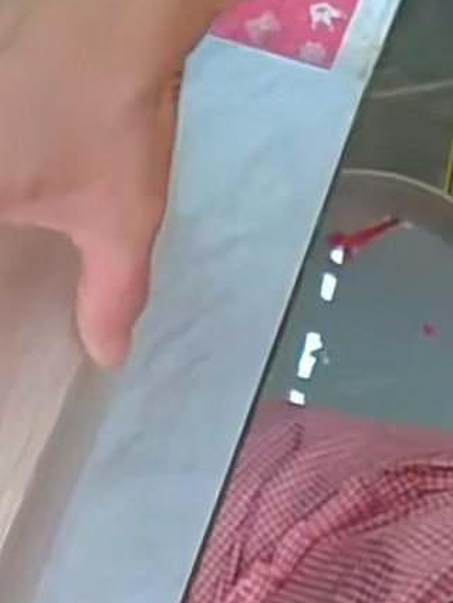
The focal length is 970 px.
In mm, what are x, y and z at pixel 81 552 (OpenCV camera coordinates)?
(-56, 98, 374)

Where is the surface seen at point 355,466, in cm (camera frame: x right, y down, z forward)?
(6.5, 8.4, 50.1)

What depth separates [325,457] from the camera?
1.663ft

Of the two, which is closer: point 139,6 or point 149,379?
point 139,6

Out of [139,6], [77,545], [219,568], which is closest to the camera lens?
[139,6]

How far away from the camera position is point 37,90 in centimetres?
26.1

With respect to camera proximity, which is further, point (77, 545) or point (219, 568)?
point (219, 568)

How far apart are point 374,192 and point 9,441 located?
0.612 metres

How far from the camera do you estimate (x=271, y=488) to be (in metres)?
0.500

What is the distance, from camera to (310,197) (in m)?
0.452

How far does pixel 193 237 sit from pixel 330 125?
0.088 meters

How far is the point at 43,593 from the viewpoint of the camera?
36.6 centimetres

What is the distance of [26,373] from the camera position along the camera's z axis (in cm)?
30.8

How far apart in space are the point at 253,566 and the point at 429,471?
99 mm

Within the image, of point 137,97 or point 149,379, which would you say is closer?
point 137,97

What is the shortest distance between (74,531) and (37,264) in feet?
0.393

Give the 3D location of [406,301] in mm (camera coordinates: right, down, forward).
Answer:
(209, 0, 1150)

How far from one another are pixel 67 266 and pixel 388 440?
10.44 inches

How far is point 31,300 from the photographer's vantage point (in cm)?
31.4

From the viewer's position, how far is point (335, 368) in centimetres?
120.4

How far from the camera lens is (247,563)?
0.478 metres

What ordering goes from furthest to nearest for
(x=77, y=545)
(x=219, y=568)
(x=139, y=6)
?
(x=219, y=568) > (x=77, y=545) > (x=139, y=6)

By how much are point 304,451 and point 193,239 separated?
0.457ft
